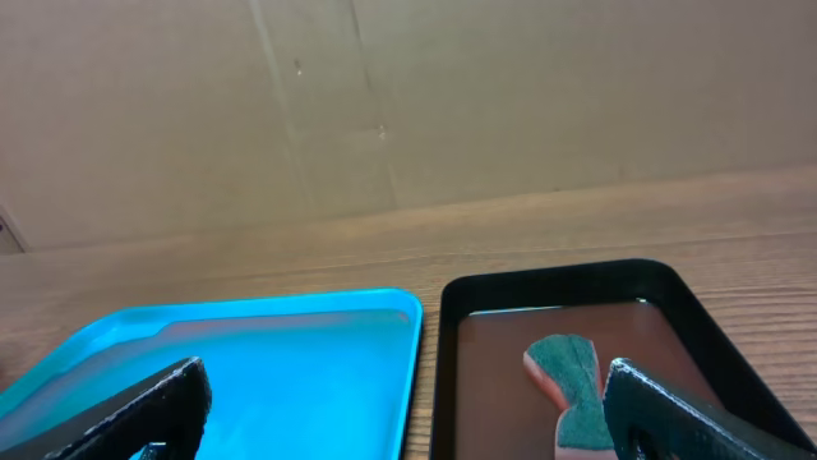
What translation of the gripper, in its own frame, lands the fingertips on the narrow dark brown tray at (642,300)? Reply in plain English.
Move the gripper 202 mm right, 131 mm down and 224 mm forward.
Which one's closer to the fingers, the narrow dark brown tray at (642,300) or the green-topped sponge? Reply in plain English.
The green-topped sponge is closer.
